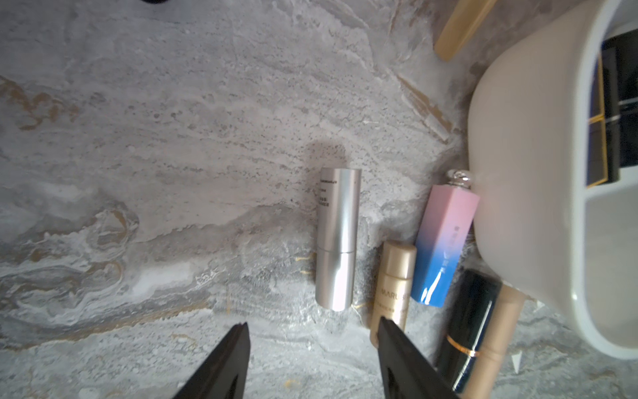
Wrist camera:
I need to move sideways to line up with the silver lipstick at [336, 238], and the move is 0.012 meters to the right.
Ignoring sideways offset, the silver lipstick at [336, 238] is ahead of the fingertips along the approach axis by 0.035 meters.
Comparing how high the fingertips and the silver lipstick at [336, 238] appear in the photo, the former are lower.
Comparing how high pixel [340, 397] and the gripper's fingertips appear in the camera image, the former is lower.
